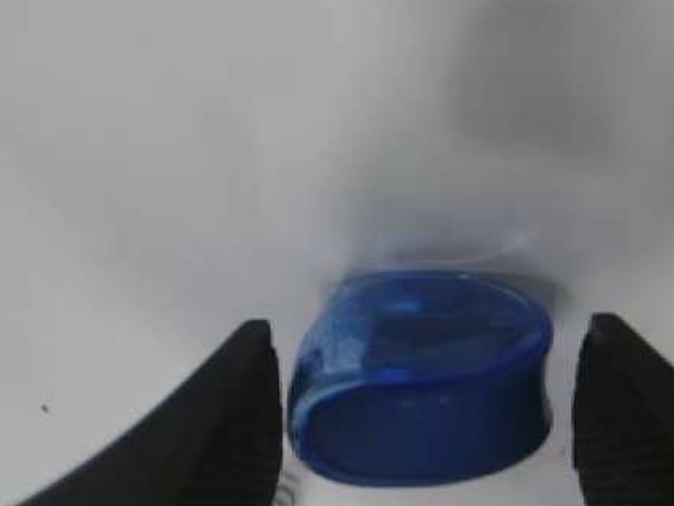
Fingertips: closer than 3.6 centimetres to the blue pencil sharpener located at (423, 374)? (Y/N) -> Y.
